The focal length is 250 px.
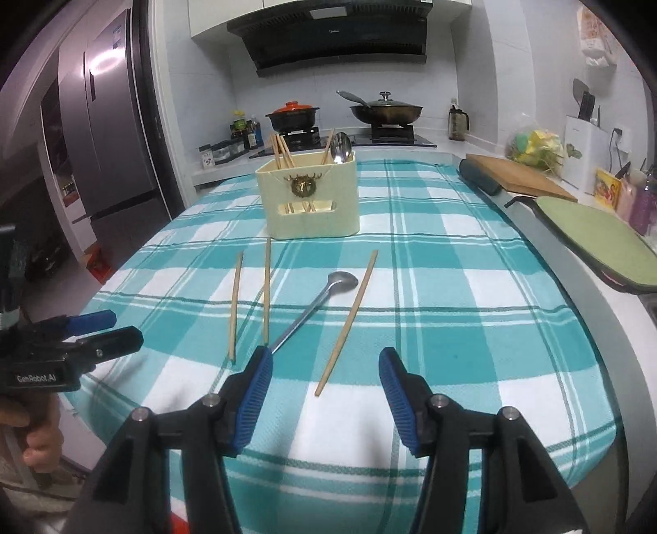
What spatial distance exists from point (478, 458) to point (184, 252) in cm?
55.3

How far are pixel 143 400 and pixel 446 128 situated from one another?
158.4 cm

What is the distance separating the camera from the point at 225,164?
36.96 inches

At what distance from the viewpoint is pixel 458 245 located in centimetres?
35.8

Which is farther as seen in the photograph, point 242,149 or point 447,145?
point 242,149

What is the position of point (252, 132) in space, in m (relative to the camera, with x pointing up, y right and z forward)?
(0.837, -0.396, 1.167)

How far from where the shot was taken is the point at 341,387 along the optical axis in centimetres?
20.8

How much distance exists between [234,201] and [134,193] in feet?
2.498

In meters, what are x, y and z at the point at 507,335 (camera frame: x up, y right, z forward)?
(-0.055, 0.196, 0.215)

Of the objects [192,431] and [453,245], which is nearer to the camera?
[192,431]

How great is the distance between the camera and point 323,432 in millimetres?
175

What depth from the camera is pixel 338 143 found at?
0.412 metres

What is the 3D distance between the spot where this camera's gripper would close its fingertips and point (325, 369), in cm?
10.3

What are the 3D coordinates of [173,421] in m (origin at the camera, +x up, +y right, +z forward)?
(-0.048, -0.053, 0.068)

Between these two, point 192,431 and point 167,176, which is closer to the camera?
point 192,431

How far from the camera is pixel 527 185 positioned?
1.209 feet

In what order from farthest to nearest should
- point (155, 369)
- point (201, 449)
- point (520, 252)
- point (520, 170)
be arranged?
point (520, 170), point (520, 252), point (155, 369), point (201, 449)

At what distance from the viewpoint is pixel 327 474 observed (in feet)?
0.477

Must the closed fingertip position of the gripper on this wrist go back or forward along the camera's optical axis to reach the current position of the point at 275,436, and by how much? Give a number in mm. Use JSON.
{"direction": "forward", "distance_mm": 45}

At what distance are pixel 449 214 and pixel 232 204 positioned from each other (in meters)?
0.541

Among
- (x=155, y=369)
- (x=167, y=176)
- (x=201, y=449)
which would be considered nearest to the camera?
(x=201, y=449)

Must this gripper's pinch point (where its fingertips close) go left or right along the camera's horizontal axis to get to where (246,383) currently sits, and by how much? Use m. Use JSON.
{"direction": "left", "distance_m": 0.031}

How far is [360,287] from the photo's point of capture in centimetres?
31.1

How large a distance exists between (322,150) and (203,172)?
0.502 m

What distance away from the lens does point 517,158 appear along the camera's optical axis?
0.620 metres

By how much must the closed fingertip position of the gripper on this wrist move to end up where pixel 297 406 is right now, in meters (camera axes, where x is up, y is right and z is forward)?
(-0.067, -0.024, 0.067)

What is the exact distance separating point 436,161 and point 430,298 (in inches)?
26.82
